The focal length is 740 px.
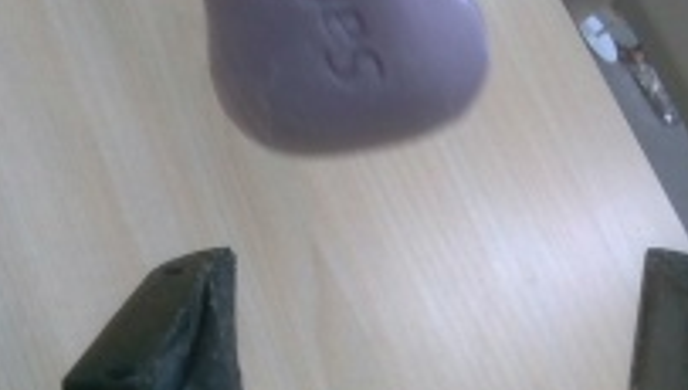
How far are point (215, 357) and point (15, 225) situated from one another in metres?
0.141

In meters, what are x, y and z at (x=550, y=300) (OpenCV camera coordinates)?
(0.103, 0.053, 0.363)

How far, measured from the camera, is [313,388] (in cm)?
24.5

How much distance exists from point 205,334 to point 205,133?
0.187m

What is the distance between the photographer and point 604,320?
388mm

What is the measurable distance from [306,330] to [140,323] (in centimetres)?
17.9

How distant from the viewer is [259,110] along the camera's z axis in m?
0.130

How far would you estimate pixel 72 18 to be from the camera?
253 millimetres

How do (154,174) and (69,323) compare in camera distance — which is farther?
(154,174)

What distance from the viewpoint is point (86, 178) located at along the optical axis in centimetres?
22.7

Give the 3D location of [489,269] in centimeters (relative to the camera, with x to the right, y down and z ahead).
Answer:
(6.8, 3.5, 34.2)

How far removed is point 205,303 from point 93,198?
151mm

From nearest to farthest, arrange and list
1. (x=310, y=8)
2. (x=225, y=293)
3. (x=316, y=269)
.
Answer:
1. (x=225, y=293)
2. (x=310, y=8)
3. (x=316, y=269)

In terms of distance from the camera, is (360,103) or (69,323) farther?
(69,323)

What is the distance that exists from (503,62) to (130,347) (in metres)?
0.399

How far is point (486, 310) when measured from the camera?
32.5 centimetres

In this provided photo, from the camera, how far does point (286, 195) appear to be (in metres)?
0.278

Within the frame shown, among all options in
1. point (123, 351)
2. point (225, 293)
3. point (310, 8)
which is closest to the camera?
point (123, 351)

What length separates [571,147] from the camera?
452mm

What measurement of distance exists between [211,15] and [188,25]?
0.543 ft

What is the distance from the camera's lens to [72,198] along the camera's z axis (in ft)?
0.726

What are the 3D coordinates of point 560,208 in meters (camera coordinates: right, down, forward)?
(0.122, 0.008, 0.411)

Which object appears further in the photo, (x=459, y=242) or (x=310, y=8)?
(x=459, y=242)
